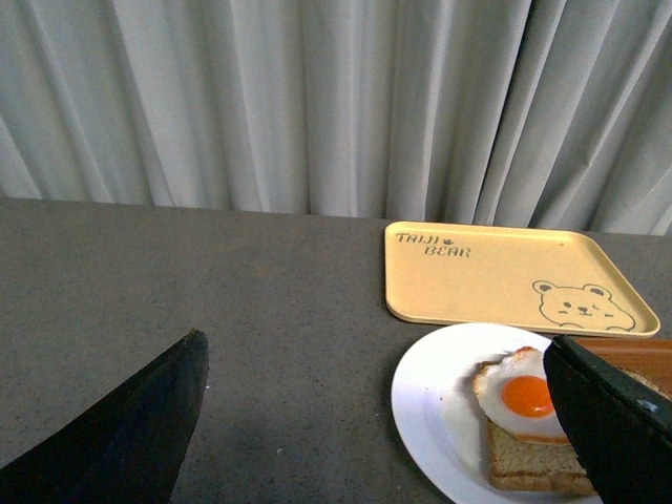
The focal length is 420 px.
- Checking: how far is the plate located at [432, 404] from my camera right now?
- The scene depth at the plate located at [432, 404] is 0.368m.
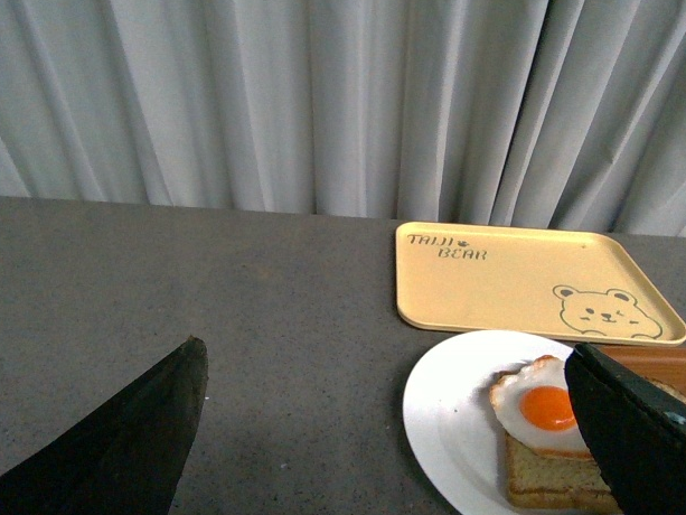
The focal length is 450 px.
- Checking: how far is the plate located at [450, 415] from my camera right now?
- The scene depth at the plate located at [450, 415] is 0.370m.
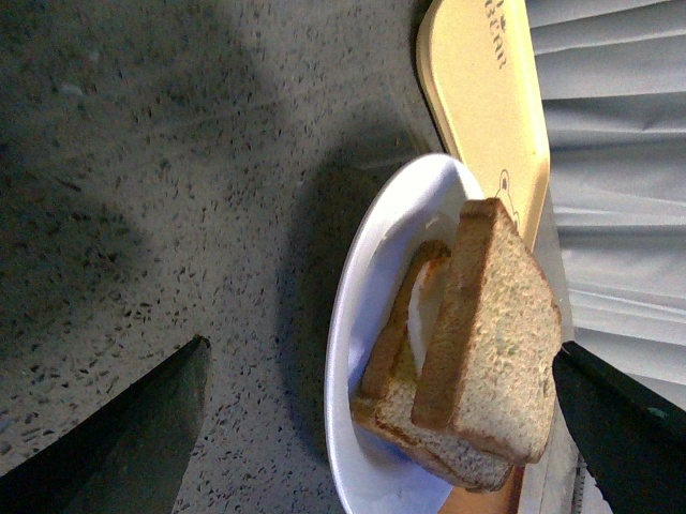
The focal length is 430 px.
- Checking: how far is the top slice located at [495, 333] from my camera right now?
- The scene depth at the top slice located at [495, 333] is 0.204m.
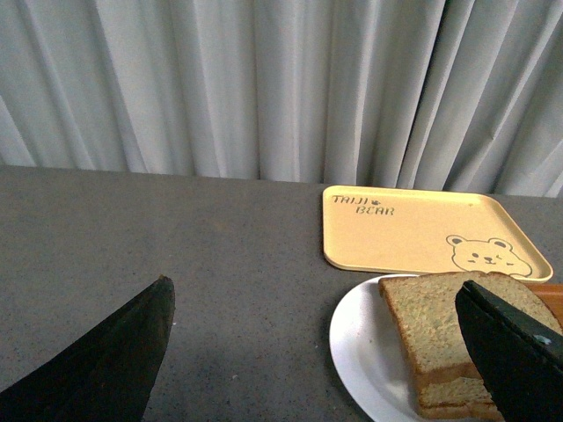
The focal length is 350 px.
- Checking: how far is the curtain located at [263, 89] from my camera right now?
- The scene depth at the curtain located at [263, 89] is 0.598m.
